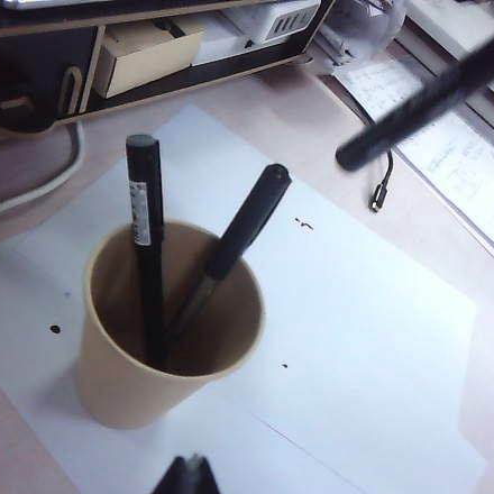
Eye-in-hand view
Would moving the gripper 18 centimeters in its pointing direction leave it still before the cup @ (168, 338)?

No.

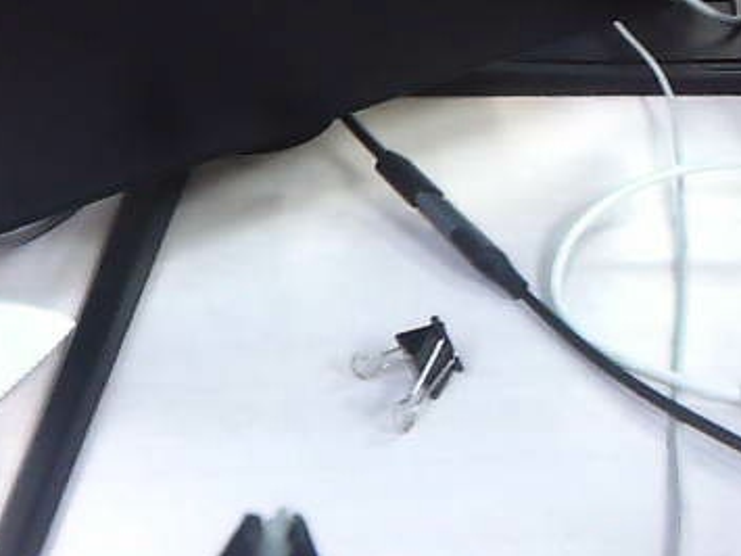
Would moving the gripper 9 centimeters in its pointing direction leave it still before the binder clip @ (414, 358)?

Yes.

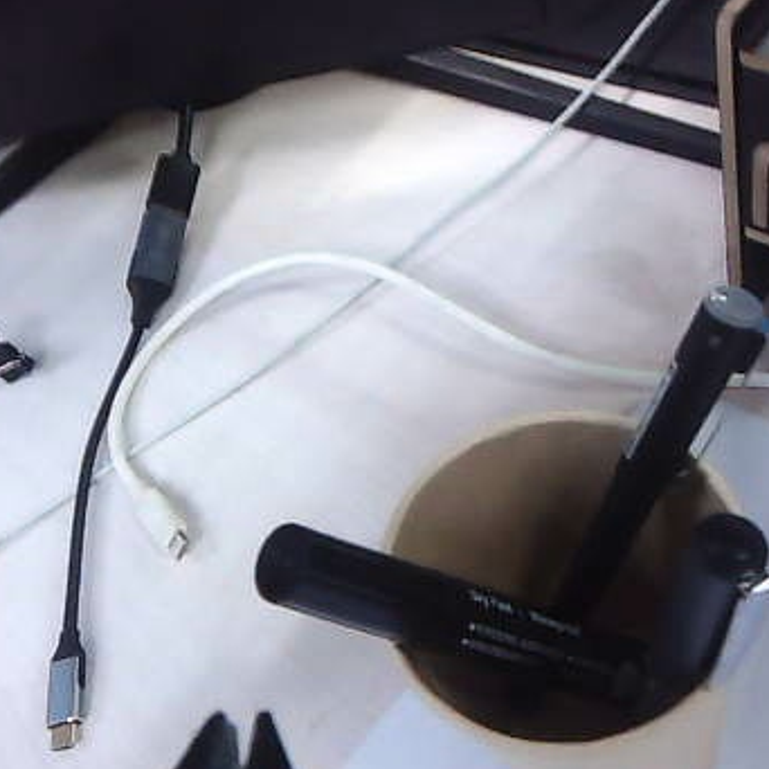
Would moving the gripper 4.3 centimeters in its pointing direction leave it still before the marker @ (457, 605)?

Yes.

